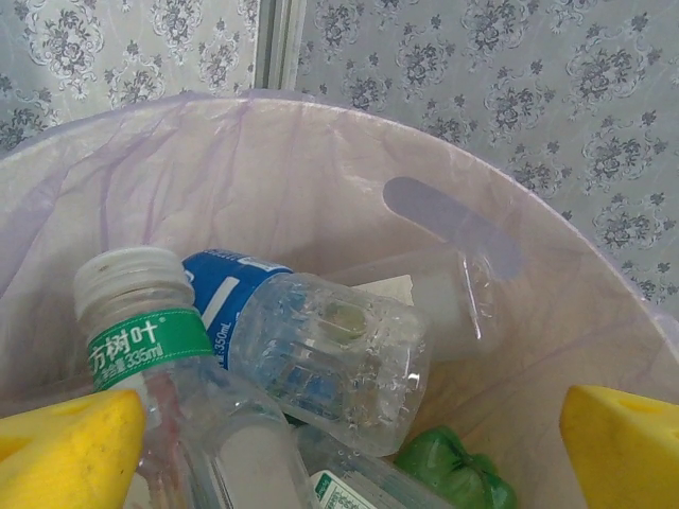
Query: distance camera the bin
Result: 23.1 centimetres
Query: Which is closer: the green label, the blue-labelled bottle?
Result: the green label
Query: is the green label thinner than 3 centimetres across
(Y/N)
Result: Y
